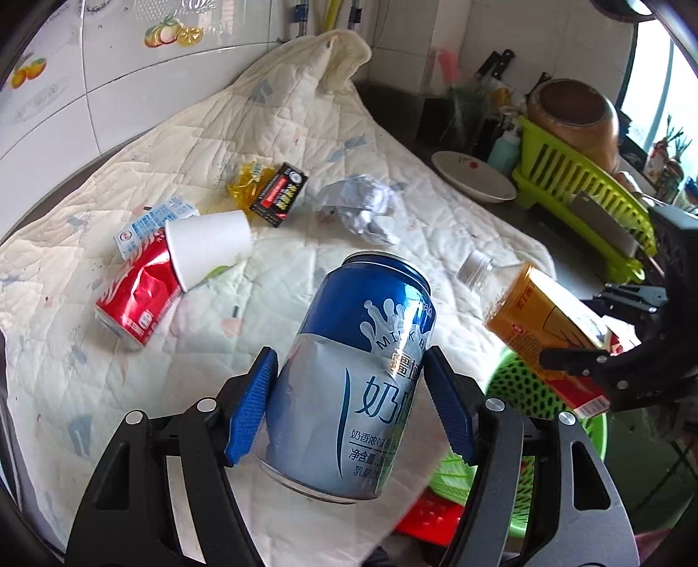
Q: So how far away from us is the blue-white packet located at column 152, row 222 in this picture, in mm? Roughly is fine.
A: 248 millimetres.
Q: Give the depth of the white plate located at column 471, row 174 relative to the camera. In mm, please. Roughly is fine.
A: 507 millimetres.
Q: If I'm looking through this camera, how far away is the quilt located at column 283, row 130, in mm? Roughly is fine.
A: 349 millimetres.
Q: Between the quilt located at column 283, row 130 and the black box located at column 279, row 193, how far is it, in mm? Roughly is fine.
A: 120 millimetres.
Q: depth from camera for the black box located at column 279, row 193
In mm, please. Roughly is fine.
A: 319 millimetres.
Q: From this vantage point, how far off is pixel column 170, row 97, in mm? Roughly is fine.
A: 270 millimetres.
